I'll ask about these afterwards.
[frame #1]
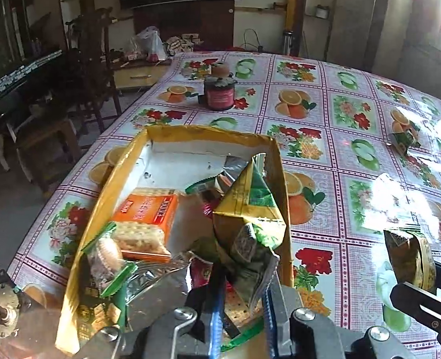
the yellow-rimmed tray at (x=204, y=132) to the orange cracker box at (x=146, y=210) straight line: 6 inches
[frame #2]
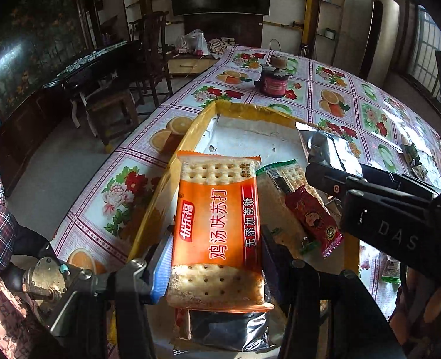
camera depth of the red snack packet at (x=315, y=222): 5 inches
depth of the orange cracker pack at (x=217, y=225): 4 inches
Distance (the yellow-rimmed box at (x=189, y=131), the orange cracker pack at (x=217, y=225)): 5 inches
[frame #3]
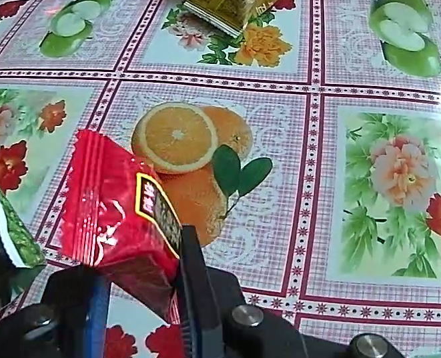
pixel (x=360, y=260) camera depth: 7 inches
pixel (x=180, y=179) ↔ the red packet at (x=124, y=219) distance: 5 inches
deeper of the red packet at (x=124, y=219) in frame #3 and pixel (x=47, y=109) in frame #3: pixel (x=47, y=109) in frame #3
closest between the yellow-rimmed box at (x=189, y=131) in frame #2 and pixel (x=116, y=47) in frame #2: the yellow-rimmed box at (x=189, y=131) in frame #2
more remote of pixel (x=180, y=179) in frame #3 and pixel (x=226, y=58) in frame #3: pixel (x=226, y=58) in frame #3
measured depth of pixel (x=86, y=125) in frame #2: 60 inches
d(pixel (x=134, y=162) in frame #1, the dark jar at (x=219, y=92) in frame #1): 8 inches
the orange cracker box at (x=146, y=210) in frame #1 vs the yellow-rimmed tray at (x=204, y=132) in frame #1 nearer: the orange cracker box
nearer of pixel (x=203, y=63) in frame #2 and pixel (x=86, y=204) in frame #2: pixel (x=86, y=204) in frame #2
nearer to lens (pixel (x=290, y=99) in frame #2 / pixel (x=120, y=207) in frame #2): pixel (x=120, y=207) in frame #2
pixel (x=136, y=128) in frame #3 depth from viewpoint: 9 inches
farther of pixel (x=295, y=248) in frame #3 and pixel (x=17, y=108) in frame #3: pixel (x=17, y=108) in frame #3
